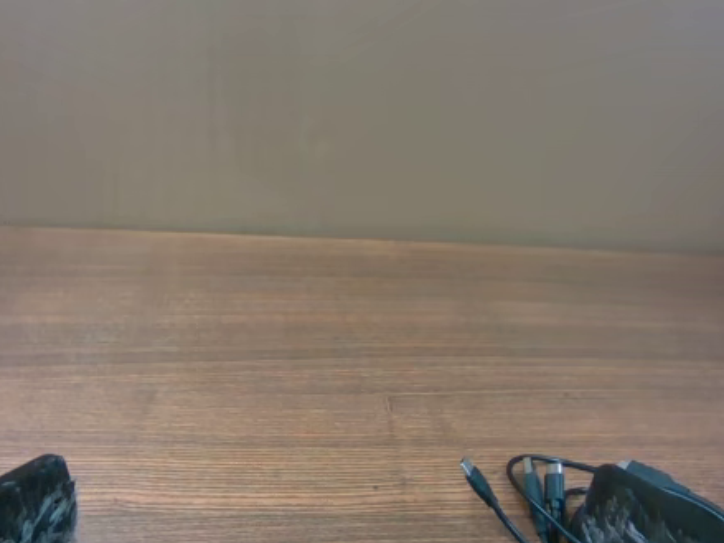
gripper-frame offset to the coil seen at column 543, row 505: Right: 12.1 centimetres; down: 17.2 centimetres; forward: 15.4 centimetres.
